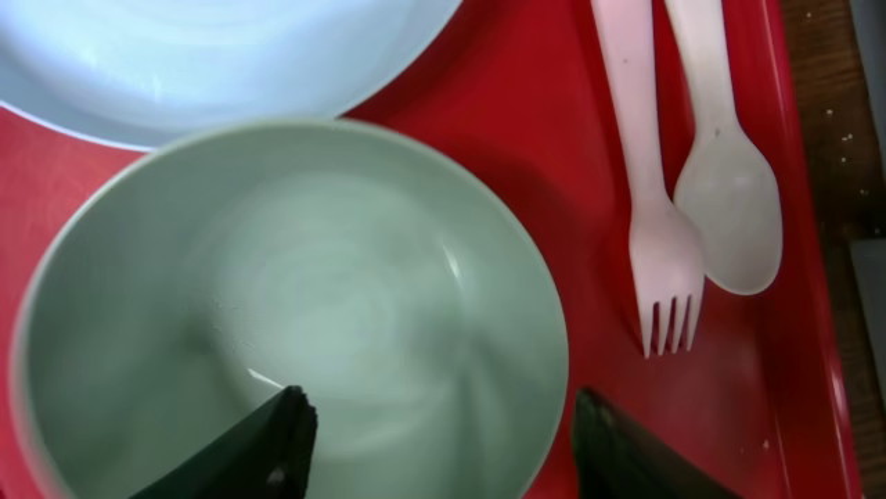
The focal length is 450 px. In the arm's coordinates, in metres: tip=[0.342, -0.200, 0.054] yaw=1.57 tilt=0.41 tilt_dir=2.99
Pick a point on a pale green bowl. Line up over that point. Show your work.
Pale green bowl: at (294, 255)
Spot straight below the gripper: (430, 341)
Offset right in the image ~ -0.045 m
Offset up in the image ~ 0.029 m
Image right, in the arm's axes = (cos(yaw), sin(yaw)) = (cos(1.57), sin(1.57)) = (0.001, 1.000)
Image up, in the arm's axes = (-sin(yaw), cos(yaw)) = (-1.000, 0.001)
Move = offset right * image right + offset up * image up = -0.045 * (0.001, 1.000) + 0.029 * (-1.000, 0.001) = (-0.029, -0.045) m
Target = tip + move = (0.342, -0.200) + (-0.029, -0.045) = (0.313, -0.245) m
Length of the move = sqrt((-0.029)**2 + (-0.045)**2) = 0.054 m
Lined up before the move (within 0.02 m)? 0.054 >= 0.02, so no
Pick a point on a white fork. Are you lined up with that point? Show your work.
White fork: at (666, 240)
Spot straight below the gripper: (430, 341)
Offset right in the image ~ 0.077 m
Offset up in the image ~ 0.035 m
Image right, in the arm's axes = (cos(yaw), sin(yaw)) = (cos(1.57), sin(1.57)) = (0.001, 1.000)
Image up, in the arm's axes = (-sin(yaw), cos(yaw)) = (-1.000, 0.001)
Move = offset right * image right + offset up * image up = 0.077 * (0.001, 1.000) + 0.035 * (-1.000, 0.001) = (-0.035, 0.077) m
Target = tip + move = (0.342, -0.200) + (-0.035, 0.077) = (0.307, -0.123) m
Length of the move = sqrt((-0.035)**2 + 0.077**2) = 0.085 m
Lined up (within 0.02 m)? 0.085 >= 0.02, so no
